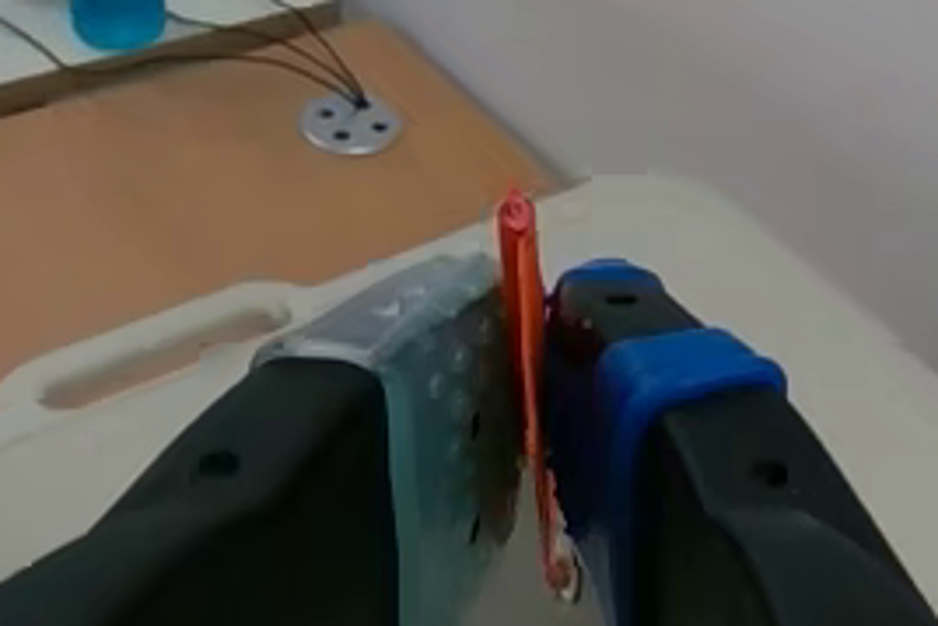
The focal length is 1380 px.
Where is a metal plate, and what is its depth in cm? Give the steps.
Location: (341, 127)
Endpoints: (301, 122), (399, 130)
Size in pixels = √((399 - 301)² + (130 - 122)²) = 98 px
Real size ≈ 7.2 cm
Distance = focal length × real size / size in pixels = 1380 × 7.2 / 98 = 101.4 cm
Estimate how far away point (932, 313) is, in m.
0.795
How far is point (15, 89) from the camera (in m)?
0.977
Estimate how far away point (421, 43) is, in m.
1.100
